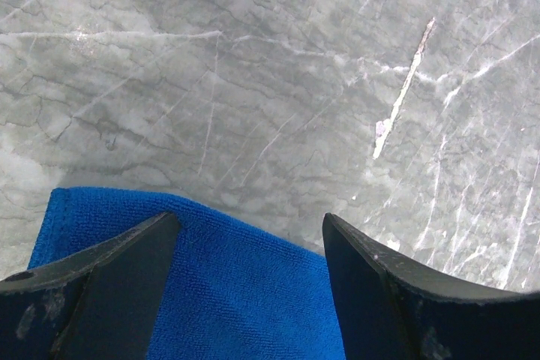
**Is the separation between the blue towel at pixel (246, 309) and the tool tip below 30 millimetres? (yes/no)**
no

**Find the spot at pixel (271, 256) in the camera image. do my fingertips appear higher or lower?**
higher

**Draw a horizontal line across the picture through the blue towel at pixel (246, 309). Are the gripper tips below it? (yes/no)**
no

